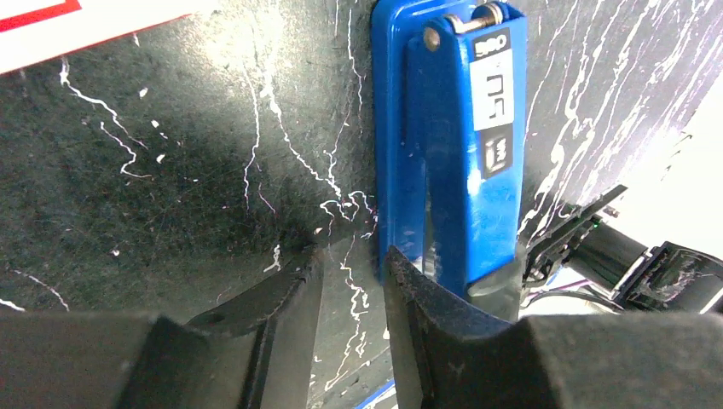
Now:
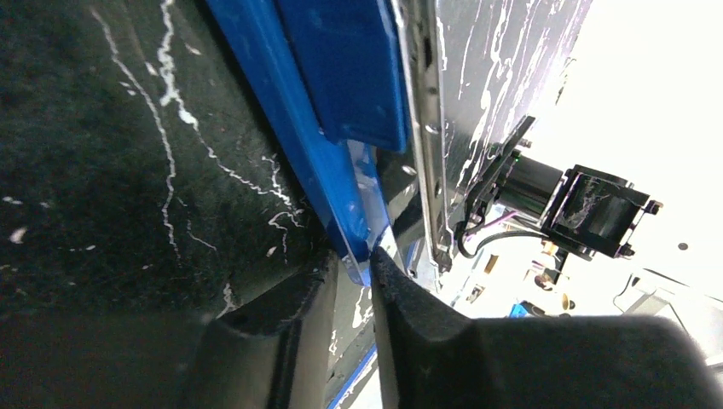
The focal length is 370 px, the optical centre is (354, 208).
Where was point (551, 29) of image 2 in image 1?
[651, 98]
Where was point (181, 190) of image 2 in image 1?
[259, 158]
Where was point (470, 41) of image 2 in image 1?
[538, 94]
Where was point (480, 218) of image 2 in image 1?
[543, 276]
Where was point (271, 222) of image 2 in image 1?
[322, 206]
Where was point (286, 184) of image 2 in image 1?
[339, 177]
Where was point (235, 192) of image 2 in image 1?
[298, 171]
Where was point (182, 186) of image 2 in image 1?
[261, 155]
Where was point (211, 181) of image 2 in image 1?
[282, 157]
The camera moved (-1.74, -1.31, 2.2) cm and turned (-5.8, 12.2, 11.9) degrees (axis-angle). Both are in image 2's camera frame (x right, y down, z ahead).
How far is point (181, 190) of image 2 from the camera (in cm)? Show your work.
Match in image 1: (259, 158)
Lens distortion: small
Corrected for the turn = (259, 158) rotated by (5.8, -12.2, -11.9) degrees = (153, 145)
Disparity in y = 145 - 190 = -45 px
Pixels from centre = 145 - 208 = -63 px
Depth = (focal length × move down - pixels from centre × move ahead) / disparity = (370 × (-1.31) - (-63) × 2.2) / (-45) = (-484.7 - (-138.6)) / (-45) = -346.1 / (-45) = 7.7 cm
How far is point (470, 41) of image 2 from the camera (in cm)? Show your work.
Match in image 1: (538, 94)
Lens distortion: small
Corrected for the turn = (538, 94) rotated by (5.8, -12.2, -11.9) degrees = (424, 35)
Disparity in x = 424 - 470 = -46 px
Pixels from centre = 424 - 354 = 70 px
Depth = (focal length × move right - pixels from centre × move ahead) / disparity = (370 × (-1.74) - 70 × 2.2) / (-46) = (-643.8 - 154) / (-46) = -797.8 / (-46) = 17.3 cm
